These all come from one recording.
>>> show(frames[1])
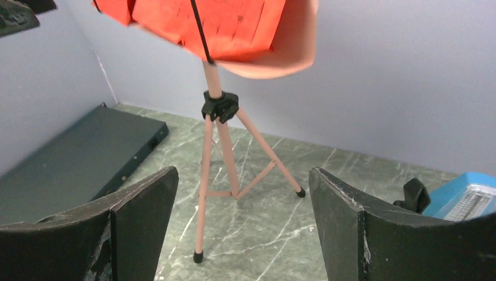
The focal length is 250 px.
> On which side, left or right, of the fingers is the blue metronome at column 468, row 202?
right
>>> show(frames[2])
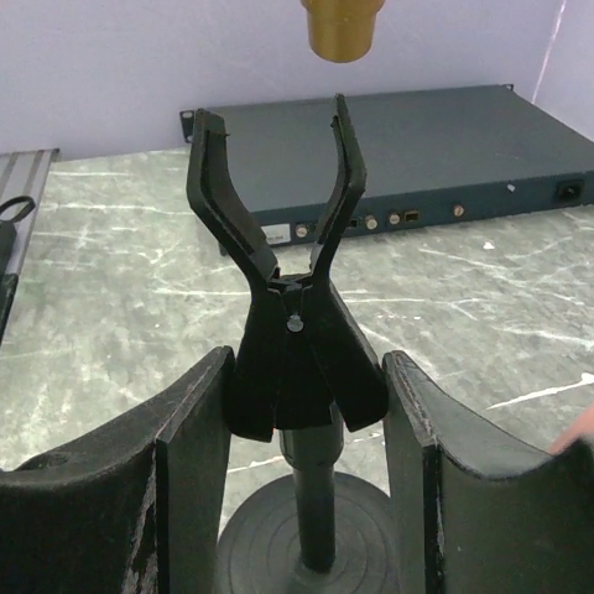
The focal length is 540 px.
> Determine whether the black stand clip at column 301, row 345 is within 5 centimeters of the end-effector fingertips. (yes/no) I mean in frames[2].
yes
